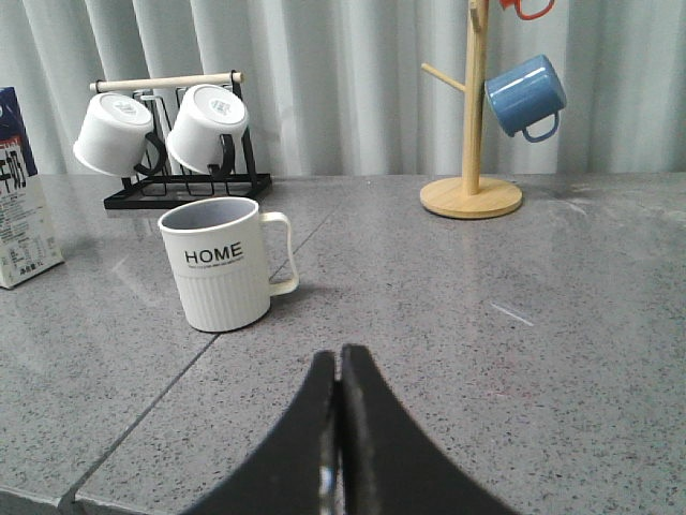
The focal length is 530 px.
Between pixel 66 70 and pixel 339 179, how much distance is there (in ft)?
1.736

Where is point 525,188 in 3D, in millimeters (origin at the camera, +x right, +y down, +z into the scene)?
(250, -76, 711)

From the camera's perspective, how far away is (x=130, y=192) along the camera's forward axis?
0.829 m

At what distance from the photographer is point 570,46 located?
0.693 metres

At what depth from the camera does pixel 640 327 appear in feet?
1.321

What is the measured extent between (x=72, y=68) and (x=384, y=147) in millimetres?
572

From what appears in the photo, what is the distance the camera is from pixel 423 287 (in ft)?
1.607

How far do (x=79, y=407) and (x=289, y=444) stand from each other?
36.2 cm

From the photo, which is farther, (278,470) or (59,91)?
(59,91)

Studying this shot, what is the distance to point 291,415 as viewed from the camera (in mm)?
85

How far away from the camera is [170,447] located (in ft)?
1.095

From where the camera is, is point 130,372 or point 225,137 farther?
point 225,137

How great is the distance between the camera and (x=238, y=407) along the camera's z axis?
0.363 meters

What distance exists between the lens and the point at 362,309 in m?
0.465

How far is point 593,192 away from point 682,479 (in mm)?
458

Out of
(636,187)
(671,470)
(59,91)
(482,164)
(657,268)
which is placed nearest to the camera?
(671,470)

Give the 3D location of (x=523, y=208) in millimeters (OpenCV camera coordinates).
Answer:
(223, -44, 643)

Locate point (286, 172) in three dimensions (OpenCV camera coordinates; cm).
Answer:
(-9.0, -12.4, 89.9)

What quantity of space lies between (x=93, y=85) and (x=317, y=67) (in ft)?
1.089

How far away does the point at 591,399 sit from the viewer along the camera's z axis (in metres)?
0.338

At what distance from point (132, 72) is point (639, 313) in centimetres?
84.8

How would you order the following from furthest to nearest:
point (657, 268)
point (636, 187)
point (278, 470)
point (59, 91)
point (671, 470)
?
point (59, 91), point (636, 187), point (657, 268), point (671, 470), point (278, 470)
